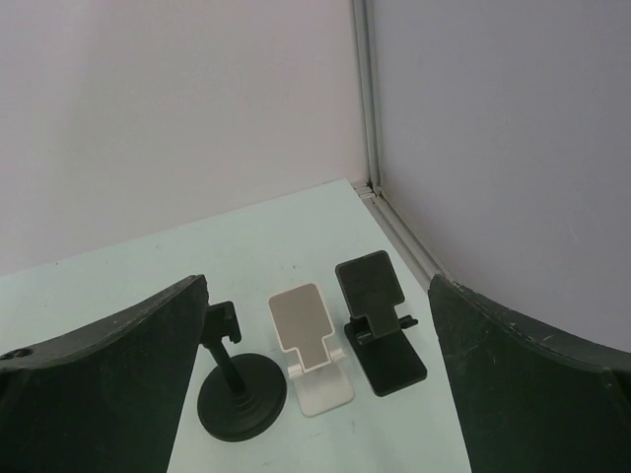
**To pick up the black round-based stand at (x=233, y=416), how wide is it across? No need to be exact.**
111 mm

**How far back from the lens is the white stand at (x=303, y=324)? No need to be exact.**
439 mm

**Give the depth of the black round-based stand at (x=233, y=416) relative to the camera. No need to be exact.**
459 mm

